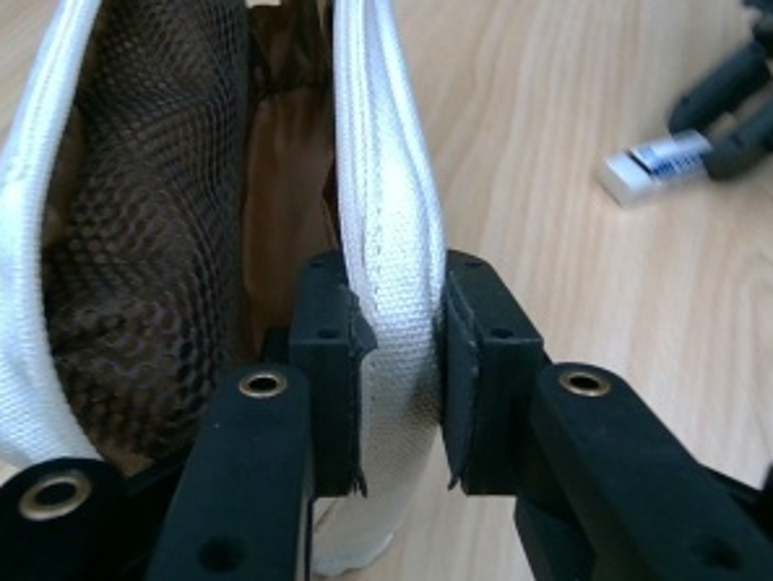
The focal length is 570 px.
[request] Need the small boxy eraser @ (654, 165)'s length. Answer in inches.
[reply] 1.6
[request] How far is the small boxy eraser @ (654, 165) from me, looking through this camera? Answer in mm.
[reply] 215
